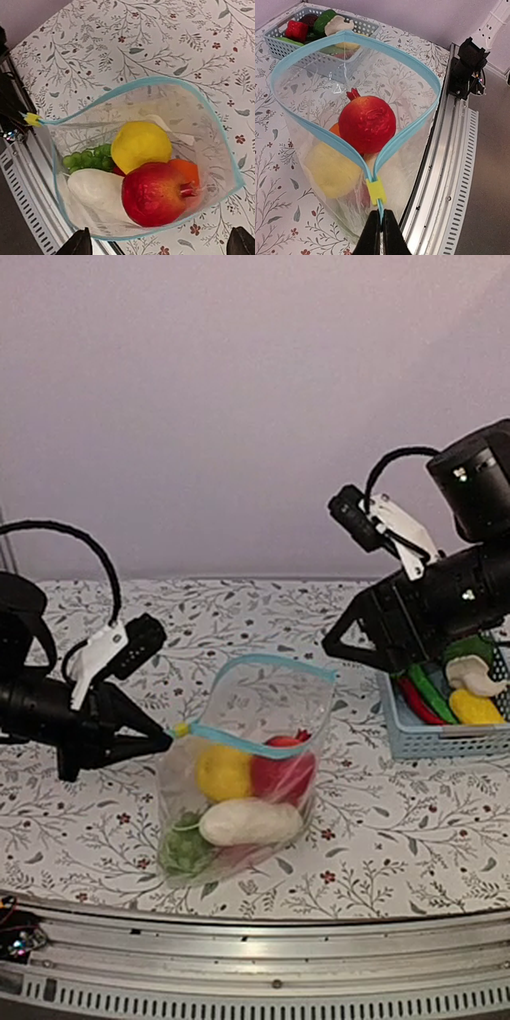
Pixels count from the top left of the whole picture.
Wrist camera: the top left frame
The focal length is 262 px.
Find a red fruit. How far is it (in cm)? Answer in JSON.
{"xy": [156, 194], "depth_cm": 24.4}
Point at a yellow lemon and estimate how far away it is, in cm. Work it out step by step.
Location: (139, 144)
Edges: (110, 153), (167, 135)
Size in pixels = sqrt((167 - 110)^2 + (153 - 135)^2) = 60 px
Real size: about 7.4 cm
Depth = focal length * real size / size in pixels = 262 * 7.4 / 60 = 32.3 cm
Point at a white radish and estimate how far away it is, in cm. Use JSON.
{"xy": [93, 190], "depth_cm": 29.5}
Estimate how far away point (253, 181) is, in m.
0.397
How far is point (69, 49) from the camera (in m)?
0.588
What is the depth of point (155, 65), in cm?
52.0
